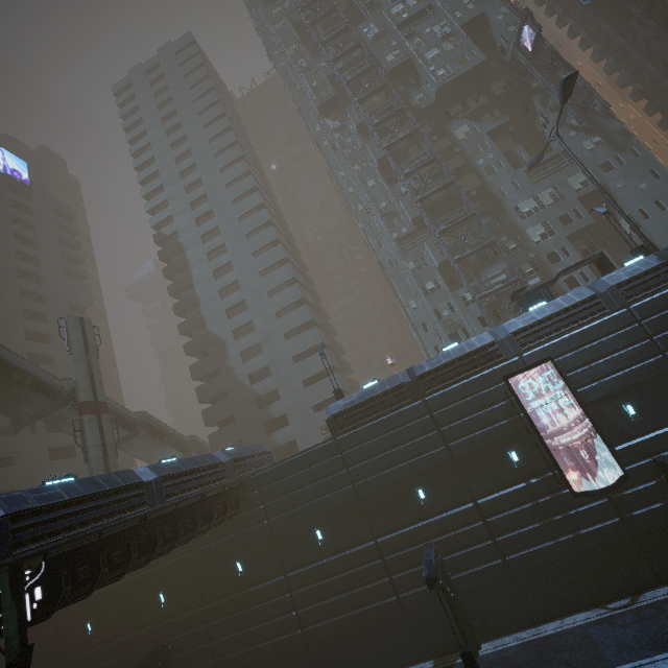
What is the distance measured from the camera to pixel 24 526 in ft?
34.1

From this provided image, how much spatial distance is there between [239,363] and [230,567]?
73.8 feet

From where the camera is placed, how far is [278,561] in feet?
67.0

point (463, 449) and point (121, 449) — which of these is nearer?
point (463, 449)

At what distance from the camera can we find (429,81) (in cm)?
3781

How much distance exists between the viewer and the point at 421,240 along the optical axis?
37094mm

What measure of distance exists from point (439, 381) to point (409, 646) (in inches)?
556

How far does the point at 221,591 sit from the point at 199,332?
2934 centimetres

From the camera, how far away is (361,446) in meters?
20.3

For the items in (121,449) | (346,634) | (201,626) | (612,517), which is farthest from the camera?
(121,449)

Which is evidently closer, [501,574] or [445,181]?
[501,574]

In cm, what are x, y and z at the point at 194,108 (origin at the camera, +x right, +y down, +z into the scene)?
(-2154, -3493, 5162)

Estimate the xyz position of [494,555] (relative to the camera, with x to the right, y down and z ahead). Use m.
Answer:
(8.30, 11.50, 17.31)

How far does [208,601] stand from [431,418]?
60.3ft

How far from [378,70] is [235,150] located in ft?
70.3

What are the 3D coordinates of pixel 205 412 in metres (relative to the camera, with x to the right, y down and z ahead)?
(-15.35, 9.39, 39.78)

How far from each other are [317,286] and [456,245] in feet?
144

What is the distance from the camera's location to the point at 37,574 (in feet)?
34.9

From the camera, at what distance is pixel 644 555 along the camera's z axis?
52.6 feet

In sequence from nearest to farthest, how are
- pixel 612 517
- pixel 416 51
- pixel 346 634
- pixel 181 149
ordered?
pixel 612 517, pixel 346 634, pixel 416 51, pixel 181 149

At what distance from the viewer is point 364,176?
4081cm

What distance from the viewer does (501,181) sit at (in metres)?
36.0

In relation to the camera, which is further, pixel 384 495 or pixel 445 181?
pixel 445 181
